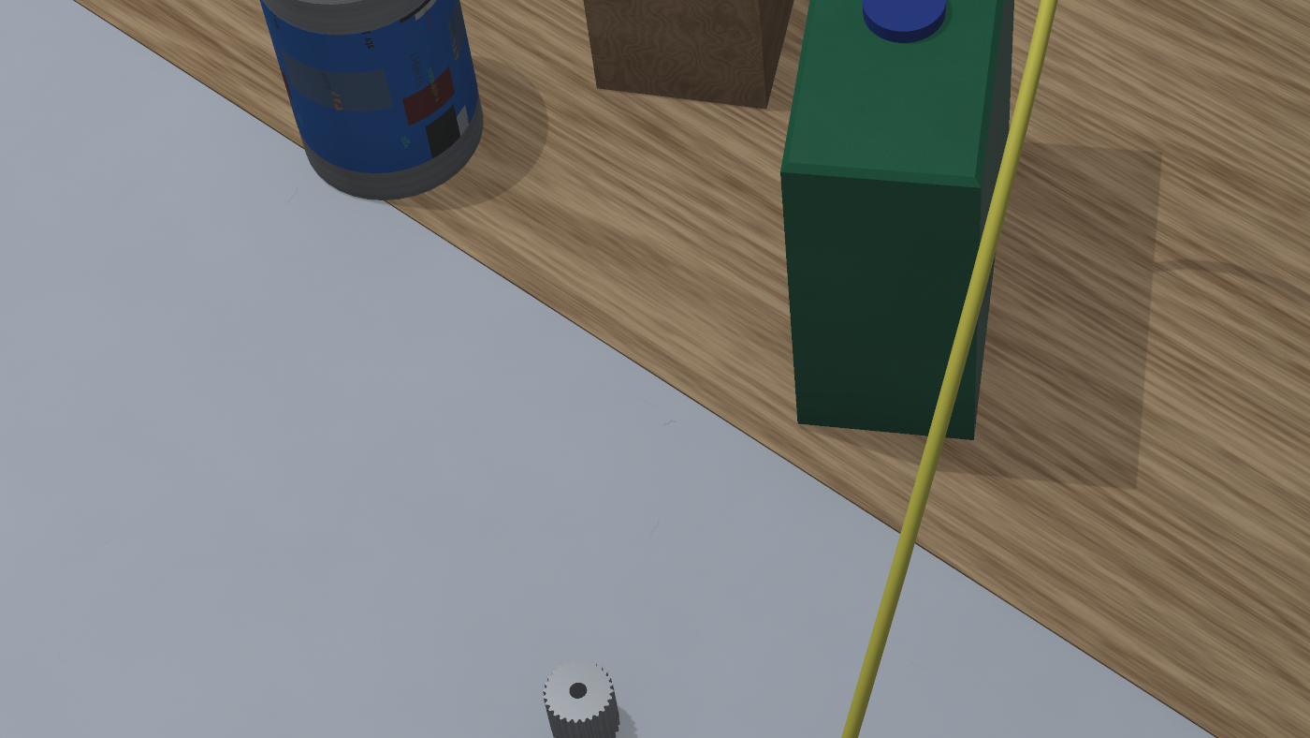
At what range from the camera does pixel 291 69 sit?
35.07 inches

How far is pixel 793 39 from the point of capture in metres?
0.957

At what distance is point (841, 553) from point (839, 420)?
0.044m

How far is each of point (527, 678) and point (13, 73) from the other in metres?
0.312

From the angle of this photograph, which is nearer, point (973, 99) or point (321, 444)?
point (973, 99)

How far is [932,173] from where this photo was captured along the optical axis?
754 mm

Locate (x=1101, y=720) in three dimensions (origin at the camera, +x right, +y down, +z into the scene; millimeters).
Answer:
(130, 103, 806)

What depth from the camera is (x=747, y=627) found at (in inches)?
32.76

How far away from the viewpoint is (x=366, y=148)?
90.9cm

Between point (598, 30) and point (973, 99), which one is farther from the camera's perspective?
point (598, 30)

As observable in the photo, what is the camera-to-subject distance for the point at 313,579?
2.801ft

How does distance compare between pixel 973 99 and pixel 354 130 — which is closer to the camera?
pixel 973 99

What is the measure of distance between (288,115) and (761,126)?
0.164 m

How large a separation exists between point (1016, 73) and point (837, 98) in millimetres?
187

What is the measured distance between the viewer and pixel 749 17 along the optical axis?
902mm

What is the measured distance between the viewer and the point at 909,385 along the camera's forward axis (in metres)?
0.839

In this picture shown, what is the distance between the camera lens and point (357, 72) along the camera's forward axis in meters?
0.877

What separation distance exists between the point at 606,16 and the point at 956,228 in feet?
0.641

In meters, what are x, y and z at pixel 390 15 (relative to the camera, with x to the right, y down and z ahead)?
(-0.082, -0.110, 0.860)

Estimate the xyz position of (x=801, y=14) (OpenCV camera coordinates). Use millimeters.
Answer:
(51, -124, 963)

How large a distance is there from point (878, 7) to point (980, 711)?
0.207 m
